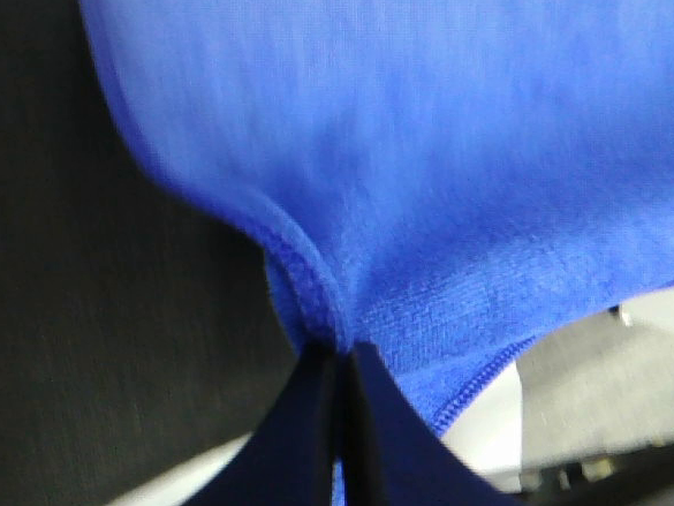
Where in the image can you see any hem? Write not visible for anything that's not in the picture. (317, 319)
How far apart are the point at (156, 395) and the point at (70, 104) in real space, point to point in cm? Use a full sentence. distance from the point at (156, 395) to the point at (70, 104) is roughly 9.5 centimetres
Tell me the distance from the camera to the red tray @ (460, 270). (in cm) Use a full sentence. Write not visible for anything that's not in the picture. not visible
